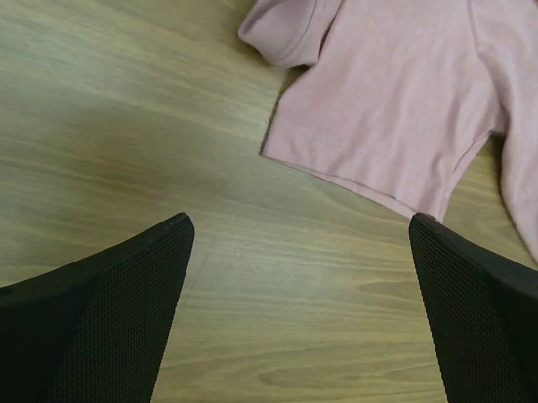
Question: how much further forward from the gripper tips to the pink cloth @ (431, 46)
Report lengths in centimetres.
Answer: 18 cm.

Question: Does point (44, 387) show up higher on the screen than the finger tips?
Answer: No.

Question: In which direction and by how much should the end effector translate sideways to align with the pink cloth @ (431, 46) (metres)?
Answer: Right by 0.09 m.

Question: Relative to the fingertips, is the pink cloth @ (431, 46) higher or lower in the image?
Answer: Higher.

